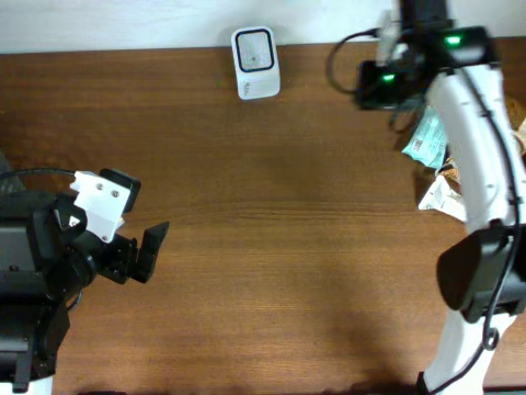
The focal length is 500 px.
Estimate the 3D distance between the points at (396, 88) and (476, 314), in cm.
31.2
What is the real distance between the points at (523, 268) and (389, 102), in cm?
30.6
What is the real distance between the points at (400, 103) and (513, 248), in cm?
27.9
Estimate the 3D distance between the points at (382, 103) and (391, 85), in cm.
4.5
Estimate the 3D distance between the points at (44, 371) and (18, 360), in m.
0.03
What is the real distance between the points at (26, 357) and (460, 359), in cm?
47.4
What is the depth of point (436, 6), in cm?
60.1
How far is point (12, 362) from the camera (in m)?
0.41
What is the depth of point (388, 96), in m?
0.70
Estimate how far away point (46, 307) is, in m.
0.45
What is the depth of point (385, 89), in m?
0.70
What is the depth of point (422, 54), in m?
0.55
